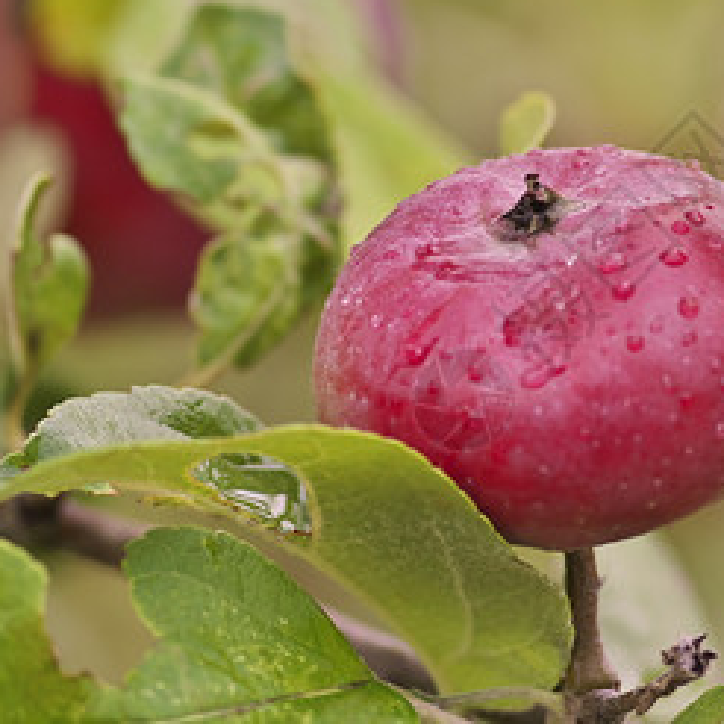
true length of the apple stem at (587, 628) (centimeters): 2
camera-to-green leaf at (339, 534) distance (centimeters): 40
